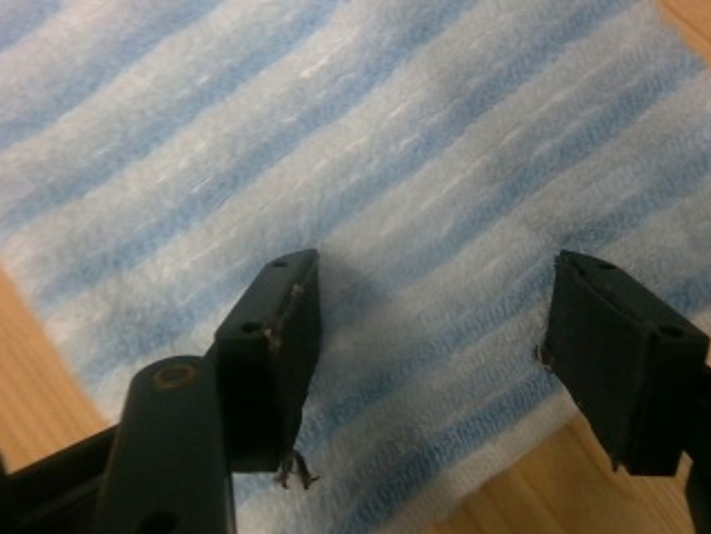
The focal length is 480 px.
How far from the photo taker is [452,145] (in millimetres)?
96

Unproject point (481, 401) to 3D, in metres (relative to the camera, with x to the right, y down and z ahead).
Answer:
(0.028, 0.030, 0.107)

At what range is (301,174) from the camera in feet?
0.39

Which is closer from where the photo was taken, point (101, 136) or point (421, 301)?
point (421, 301)

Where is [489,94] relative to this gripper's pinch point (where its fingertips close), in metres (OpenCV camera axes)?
(0.016, -0.048, 0.004)

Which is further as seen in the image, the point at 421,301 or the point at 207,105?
the point at 207,105

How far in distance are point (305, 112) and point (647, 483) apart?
0.398 feet

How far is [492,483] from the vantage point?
115mm

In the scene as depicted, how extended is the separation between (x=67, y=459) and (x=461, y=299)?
0.220 feet

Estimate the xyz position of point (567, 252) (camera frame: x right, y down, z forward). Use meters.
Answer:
(0.042, -0.003, 0.092)

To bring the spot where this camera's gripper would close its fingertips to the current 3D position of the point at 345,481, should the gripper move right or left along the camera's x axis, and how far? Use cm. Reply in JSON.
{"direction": "left", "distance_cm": 1.8}

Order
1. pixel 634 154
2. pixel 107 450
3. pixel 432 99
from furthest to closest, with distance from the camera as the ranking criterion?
pixel 432 99 → pixel 634 154 → pixel 107 450

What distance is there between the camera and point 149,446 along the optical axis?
0.186 ft

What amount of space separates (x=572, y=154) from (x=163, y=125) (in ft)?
0.32

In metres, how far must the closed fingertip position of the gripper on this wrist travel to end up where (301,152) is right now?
0.04

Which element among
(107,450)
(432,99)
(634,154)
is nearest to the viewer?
(107,450)

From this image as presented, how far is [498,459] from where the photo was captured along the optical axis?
0.11 meters

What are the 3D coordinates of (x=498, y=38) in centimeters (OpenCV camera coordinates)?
(3.5, -5.5, 11.4)

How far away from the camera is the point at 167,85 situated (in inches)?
4.99

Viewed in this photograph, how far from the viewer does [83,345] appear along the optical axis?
12.8cm

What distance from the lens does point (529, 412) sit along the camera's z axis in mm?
111

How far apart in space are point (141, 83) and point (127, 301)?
0.06 meters

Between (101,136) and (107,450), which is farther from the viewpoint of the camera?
(101,136)

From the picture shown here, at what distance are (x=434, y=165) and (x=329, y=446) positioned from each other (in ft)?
0.20

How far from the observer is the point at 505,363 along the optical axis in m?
0.09

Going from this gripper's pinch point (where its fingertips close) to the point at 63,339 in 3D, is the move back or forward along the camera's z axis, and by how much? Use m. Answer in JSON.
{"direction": "forward", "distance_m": 0.019}

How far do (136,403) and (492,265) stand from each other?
6.5 cm
